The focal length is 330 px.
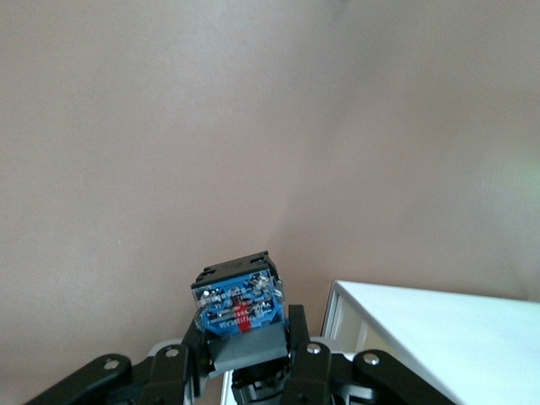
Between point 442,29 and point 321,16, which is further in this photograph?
point 442,29

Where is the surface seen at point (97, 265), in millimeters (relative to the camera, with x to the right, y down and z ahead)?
(-204, 72, 379)

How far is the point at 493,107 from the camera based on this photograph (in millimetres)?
445

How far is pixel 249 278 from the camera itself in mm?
136

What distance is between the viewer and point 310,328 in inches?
17.69

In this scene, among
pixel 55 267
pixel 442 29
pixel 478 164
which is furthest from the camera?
pixel 478 164

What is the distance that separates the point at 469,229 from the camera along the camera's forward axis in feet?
1.551

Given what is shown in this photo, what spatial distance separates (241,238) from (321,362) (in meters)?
0.304

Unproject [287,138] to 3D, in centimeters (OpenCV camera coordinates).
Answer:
(1.9, -7.9, 39.7)

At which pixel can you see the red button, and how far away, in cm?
[238, 304], 13.4 cm

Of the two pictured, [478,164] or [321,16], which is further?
[478,164]

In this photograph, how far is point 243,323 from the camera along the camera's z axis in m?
0.134

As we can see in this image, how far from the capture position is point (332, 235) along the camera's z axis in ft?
1.416

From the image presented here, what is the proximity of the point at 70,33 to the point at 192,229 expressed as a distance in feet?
0.798

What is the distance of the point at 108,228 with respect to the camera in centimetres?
37.5

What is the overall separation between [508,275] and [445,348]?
0.295m

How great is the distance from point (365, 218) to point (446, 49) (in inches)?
9.52

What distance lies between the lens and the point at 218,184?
39.1 centimetres
